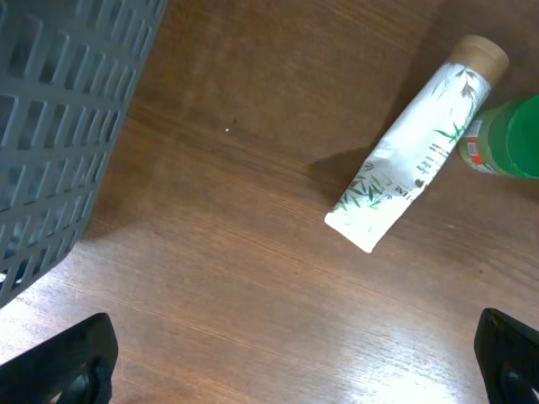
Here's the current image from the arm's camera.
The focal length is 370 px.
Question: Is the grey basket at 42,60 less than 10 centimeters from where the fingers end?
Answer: Nope.

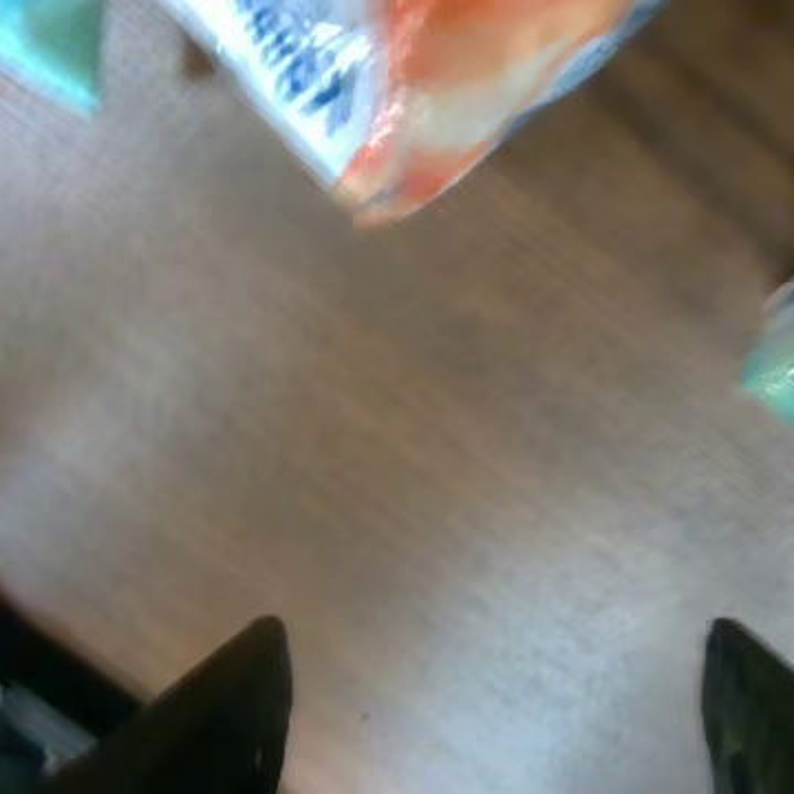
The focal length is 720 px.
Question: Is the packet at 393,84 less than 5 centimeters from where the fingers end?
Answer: Nope.

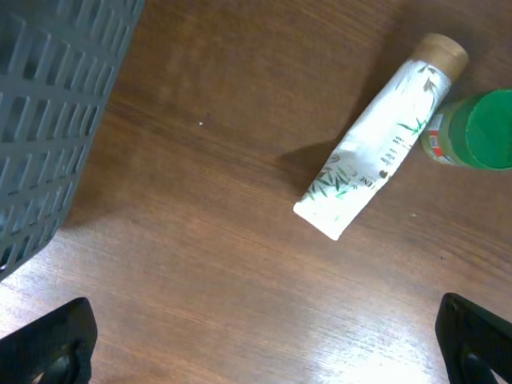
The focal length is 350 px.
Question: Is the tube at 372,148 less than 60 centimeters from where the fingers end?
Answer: Yep.

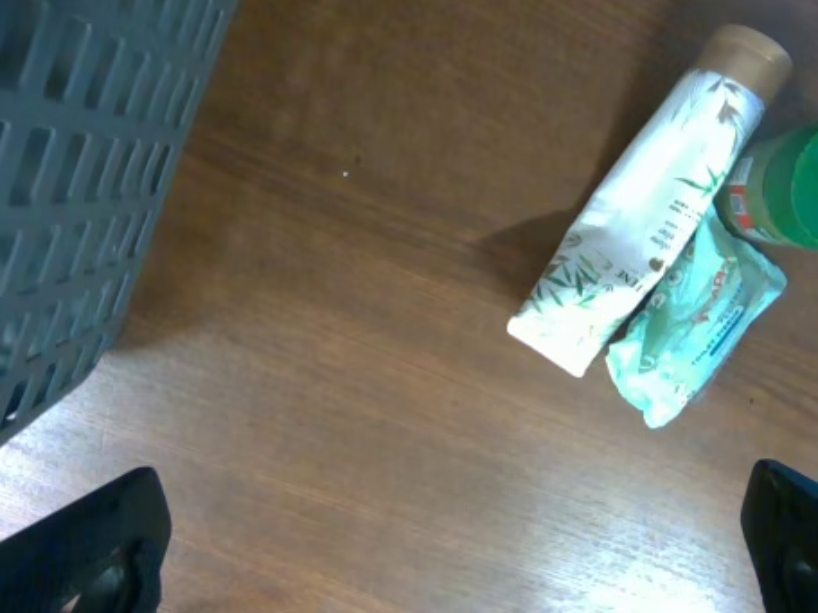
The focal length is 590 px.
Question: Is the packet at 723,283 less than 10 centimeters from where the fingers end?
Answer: Nope.

